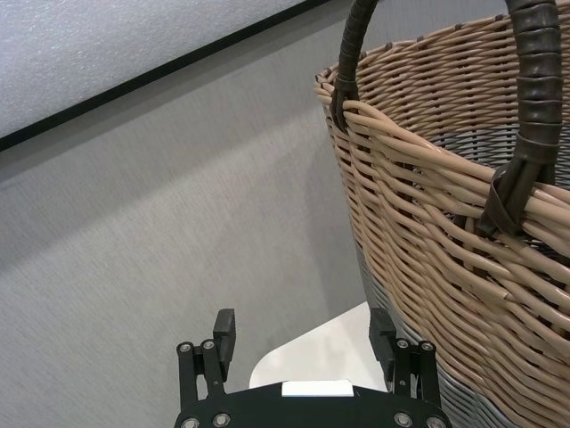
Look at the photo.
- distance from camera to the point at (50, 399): 511 millimeters.
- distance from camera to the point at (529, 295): 134 millimeters.
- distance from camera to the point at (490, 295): 150 millimeters.
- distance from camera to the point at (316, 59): 486 millimeters.
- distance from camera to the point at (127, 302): 503 millimeters.
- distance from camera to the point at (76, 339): 492 millimeters.
